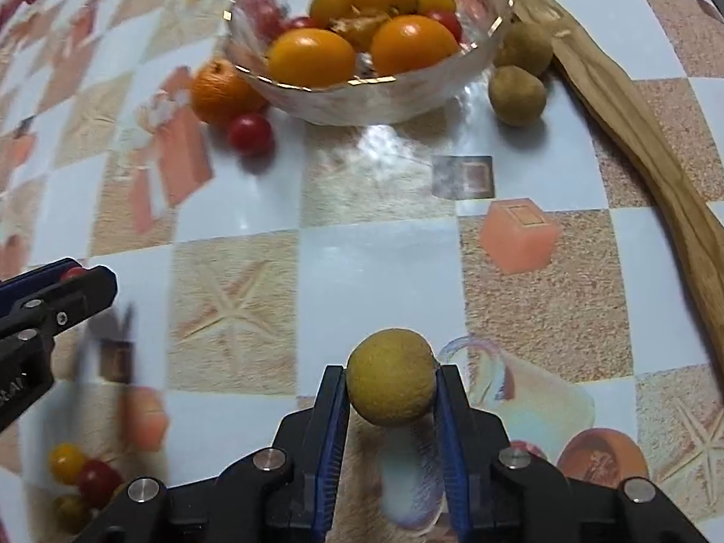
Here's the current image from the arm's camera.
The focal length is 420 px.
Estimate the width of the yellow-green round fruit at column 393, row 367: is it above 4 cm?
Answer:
no
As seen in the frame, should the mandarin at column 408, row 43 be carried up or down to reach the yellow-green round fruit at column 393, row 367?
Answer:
down
